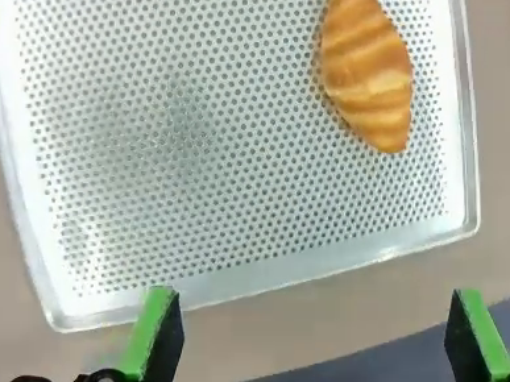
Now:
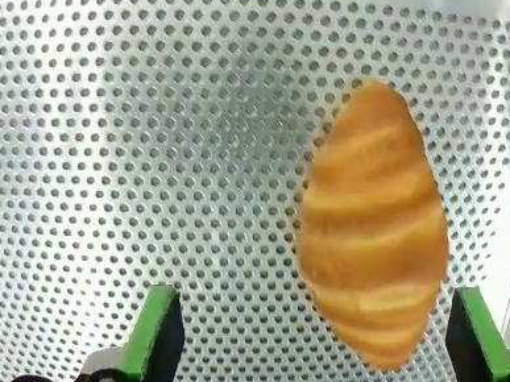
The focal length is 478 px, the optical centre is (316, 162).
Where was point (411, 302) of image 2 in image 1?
[399, 85]
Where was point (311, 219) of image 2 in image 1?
[329, 51]
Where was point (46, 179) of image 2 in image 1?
[158, 71]
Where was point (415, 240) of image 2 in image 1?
[390, 45]
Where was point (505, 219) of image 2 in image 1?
[440, 53]
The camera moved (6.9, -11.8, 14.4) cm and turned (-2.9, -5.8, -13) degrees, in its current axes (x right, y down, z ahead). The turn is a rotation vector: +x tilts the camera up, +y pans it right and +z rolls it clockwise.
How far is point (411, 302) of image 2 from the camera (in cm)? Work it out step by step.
In image 1: (399, 85)
Lens distortion: too large to triangulate
Depth by eye ~ 20.1 cm
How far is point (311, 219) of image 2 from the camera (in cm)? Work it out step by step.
In image 1: (329, 51)
Lens distortion: small
With the camera's turn undone = (329, 51) rotated by (2.9, 5.8, 13) degrees = (406, 36)
Disparity in y = 36 - 219 = -183 px
Pixels from centre = 36 - 162 = -126 px
Depth = (focal length * move down - pixels from centre * move ahead) / disparity = (478 * (-11.8) - (-126) * 14.4) / (-183) = (-5640.4 - (-1814.4)) / (-183) = -3826 / (-183) = 20.9 cm
